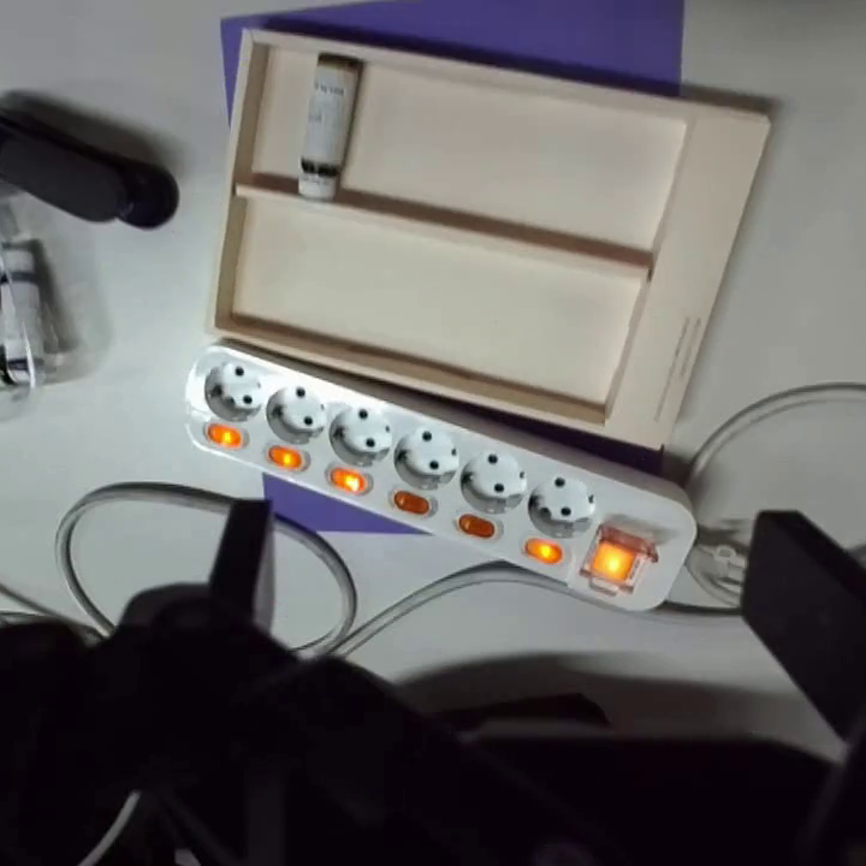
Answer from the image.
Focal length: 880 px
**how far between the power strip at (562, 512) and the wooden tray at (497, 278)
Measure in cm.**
14.6 centimeters.

